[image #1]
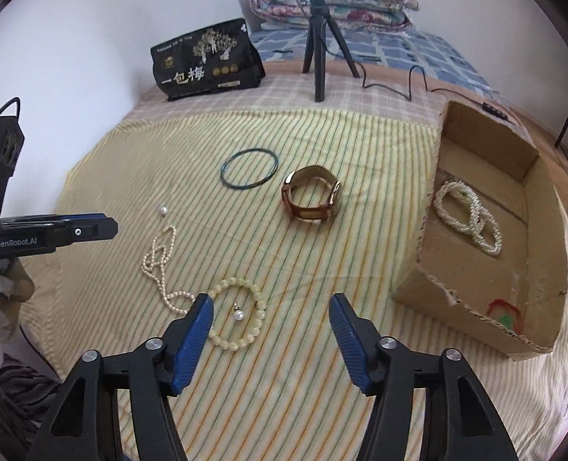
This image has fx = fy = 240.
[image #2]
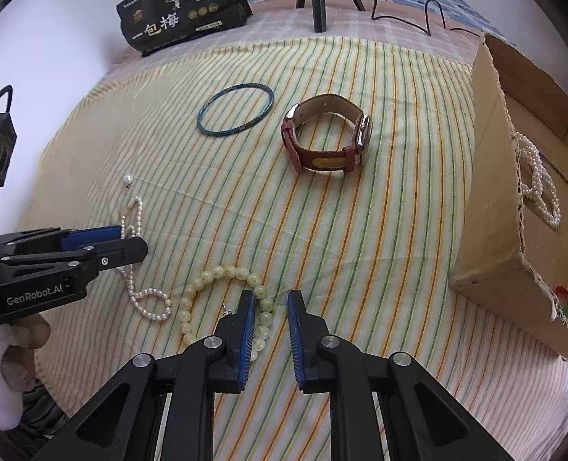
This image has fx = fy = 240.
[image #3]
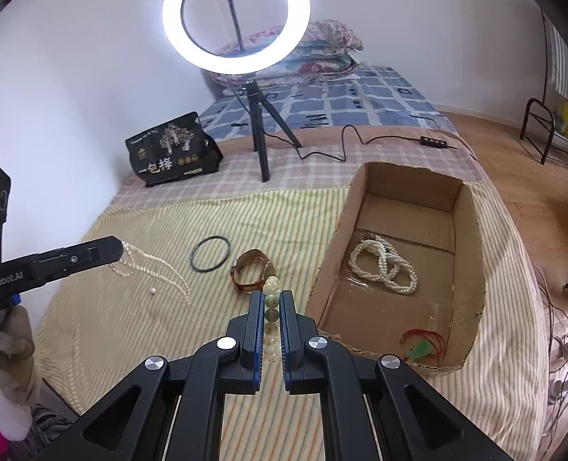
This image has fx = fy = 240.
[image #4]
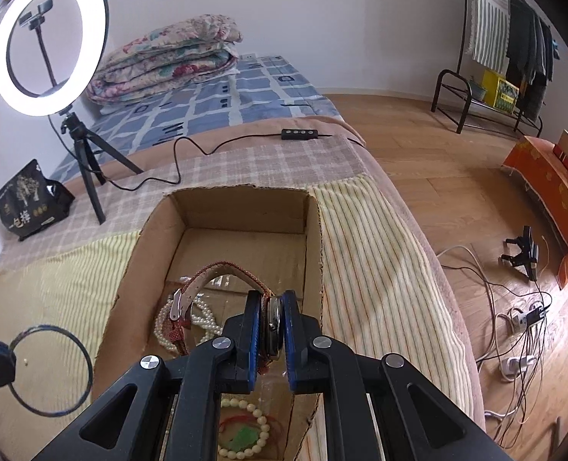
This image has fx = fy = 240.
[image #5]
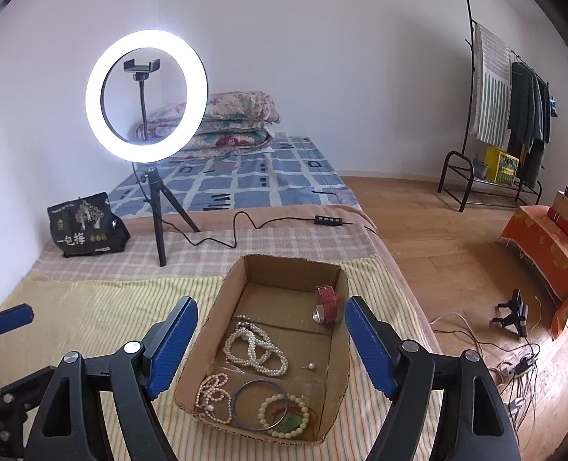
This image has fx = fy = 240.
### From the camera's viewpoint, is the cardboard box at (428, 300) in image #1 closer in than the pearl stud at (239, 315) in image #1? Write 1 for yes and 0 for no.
1

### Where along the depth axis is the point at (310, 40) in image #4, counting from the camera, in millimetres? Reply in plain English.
The camera sees the point at (310, 40) in image #4 at a depth of 1101 millimeters.

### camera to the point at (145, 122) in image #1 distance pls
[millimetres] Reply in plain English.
The z-distance from the camera to the point at (145, 122) in image #1 is 387 millimeters.

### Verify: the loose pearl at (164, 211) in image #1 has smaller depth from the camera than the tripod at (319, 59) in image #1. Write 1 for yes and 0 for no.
1

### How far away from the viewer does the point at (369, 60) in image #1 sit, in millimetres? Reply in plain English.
The camera is separated from the point at (369, 60) in image #1 by 469 millimeters.

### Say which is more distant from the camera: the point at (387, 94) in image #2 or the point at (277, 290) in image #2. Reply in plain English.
For the point at (387, 94) in image #2 versus the point at (277, 290) in image #2, the deeper object is the point at (387, 94) in image #2.

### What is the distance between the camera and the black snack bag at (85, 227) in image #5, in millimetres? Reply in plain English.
In camera coordinates, the black snack bag at (85, 227) in image #5 has a depth of 424 millimeters.

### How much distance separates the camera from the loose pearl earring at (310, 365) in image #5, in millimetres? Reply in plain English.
The loose pearl earring at (310, 365) in image #5 sits 269 millimeters from the camera.

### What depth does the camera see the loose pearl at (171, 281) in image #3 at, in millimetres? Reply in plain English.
The loose pearl at (171, 281) in image #3 sits 328 millimeters from the camera.

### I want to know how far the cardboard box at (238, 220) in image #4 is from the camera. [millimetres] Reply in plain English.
The depth of the cardboard box at (238, 220) in image #4 is 264 millimeters.

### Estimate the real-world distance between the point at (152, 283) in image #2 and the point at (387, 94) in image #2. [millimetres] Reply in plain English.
The distance separating the point at (152, 283) in image #2 and the point at (387, 94) in image #2 is roughly 228 millimeters.

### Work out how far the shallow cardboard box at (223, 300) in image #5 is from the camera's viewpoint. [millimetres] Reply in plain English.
The range from the camera to the shallow cardboard box at (223, 300) in image #5 is 311 millimeters.

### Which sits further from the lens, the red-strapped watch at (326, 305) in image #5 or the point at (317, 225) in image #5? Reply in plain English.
Depth comparison of the point at (317, 225) in image #5 and the red-strapped watch at (326, 305) in image #5: the farther is the point at (317, 225) in image #5.

